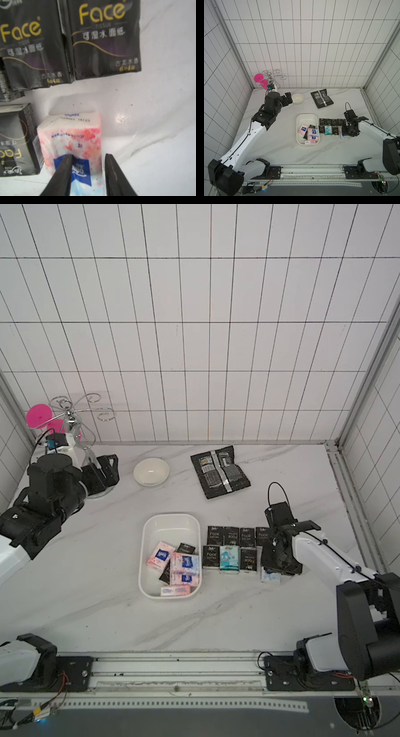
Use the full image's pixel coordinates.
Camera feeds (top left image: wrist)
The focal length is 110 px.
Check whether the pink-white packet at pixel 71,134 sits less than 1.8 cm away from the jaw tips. No.
